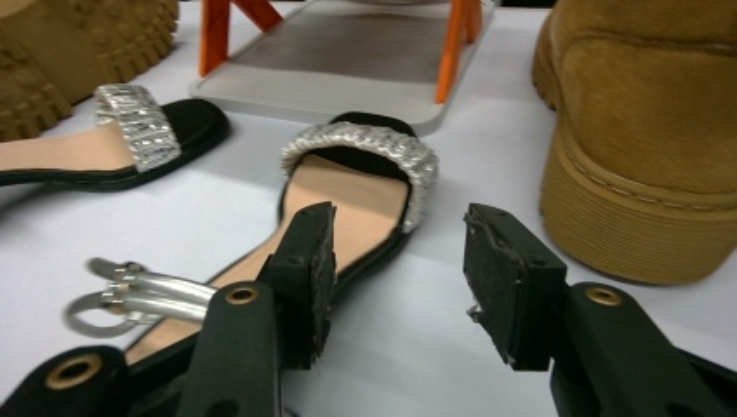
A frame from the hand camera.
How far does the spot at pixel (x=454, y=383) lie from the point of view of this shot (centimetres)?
I'd say 16 centimeters.
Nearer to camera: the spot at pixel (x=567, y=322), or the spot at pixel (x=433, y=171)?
The nearer one is the spot at pixel (x=567, y=322).
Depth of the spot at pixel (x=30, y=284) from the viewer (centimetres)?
Around 22 centimeters.
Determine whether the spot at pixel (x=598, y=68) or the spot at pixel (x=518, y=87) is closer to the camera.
The spot at pixel (x=598, y=68) is nearer.
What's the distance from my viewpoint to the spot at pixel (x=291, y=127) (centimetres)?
Maybe 31 centimeters.
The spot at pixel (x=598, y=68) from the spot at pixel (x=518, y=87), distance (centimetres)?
16 centimeters or so.
